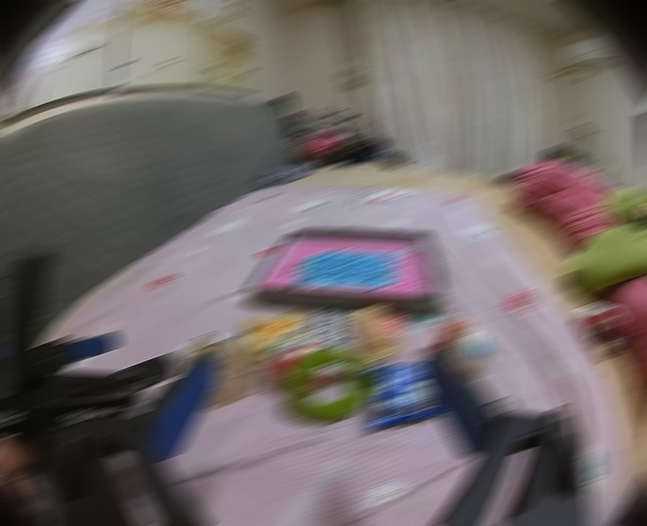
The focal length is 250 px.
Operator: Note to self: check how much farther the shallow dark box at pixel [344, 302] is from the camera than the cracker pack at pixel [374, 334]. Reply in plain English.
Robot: In this image, the shallow dark box at pixel [344, 302] is behind the cracker pack at pixel [374, 334] by roughly 9.5 centimeters.
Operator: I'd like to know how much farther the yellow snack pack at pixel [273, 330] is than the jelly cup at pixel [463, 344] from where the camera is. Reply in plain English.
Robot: The depth of the yellow snack pack at pixel [273, 330] exceeds that of the jelly cup at pixel [463, 344] by 8.8 centimeters.
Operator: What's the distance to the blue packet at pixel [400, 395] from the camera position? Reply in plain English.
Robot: The camera is separated from the blue packet at pixel [400, 395] by 20.7 centimeters.
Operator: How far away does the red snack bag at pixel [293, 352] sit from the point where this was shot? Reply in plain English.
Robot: The red snack bag at pixel [293, 352] is at a depth of 24.4 centimeters.
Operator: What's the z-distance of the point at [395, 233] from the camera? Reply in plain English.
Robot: The range from the camera to the point at [395, 233] is 51.9 centimeters.
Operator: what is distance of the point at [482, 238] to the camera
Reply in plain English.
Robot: Seen from the camera, the point at [482, 238] lies at a depth of 52.1 centimeters.
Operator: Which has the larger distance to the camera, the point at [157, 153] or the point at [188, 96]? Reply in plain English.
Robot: Of the point at [157, 153] and the point at [188, 96], the camera is farther from the point at [188, 96].
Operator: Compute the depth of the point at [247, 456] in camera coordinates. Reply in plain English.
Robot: The distance from the camera to the point at [247, 456] is 18.1 centimeters.
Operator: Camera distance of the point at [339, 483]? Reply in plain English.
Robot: Seen from the camera, the point at [339, 483] lies at a depth of 15.7 centimeters.
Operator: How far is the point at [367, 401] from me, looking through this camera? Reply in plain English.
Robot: Looking through the camera, the point at [367, 401] is about 22.9 centimeters away.
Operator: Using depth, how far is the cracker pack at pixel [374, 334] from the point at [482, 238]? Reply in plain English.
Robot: The point at [482, 238] lies at a distance from the cracker pack at pixel [374, 334] of about 45.8 centimeters.
